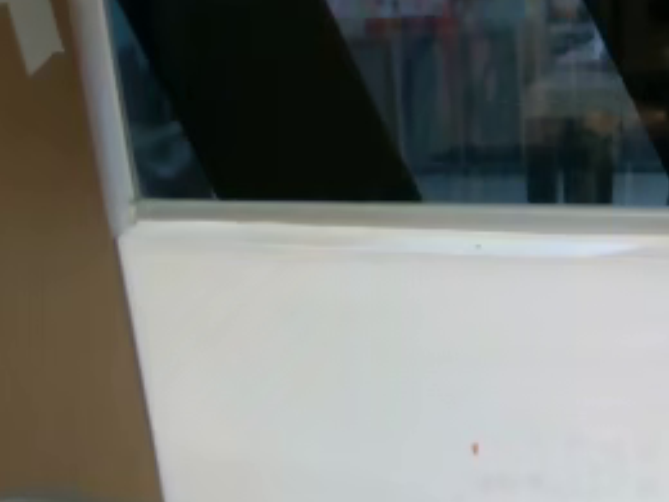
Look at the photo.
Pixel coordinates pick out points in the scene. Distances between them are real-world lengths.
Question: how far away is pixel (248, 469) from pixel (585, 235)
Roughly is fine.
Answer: 41 centimetres

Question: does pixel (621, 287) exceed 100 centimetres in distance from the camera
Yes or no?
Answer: no

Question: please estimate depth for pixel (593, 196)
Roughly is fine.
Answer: 68 centimetres

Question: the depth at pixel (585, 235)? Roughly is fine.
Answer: 66 centimetres

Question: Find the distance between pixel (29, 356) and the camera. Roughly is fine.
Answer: 71 centimetres

